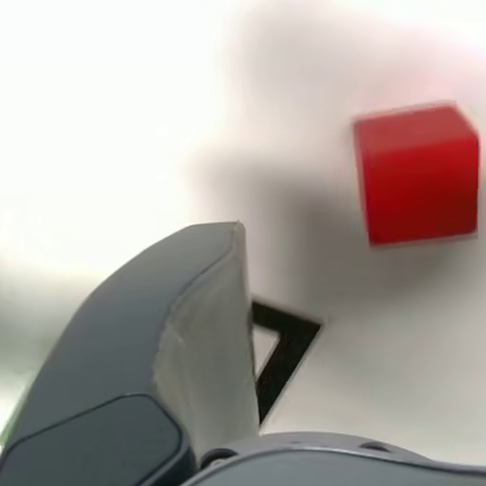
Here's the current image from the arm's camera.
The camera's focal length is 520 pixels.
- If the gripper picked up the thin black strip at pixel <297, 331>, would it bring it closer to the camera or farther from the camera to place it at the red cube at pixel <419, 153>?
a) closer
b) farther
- a)
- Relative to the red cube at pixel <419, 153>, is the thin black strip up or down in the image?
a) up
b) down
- b)
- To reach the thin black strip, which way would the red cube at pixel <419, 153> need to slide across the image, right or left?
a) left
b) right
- a)
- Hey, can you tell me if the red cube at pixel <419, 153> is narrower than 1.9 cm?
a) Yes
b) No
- b)
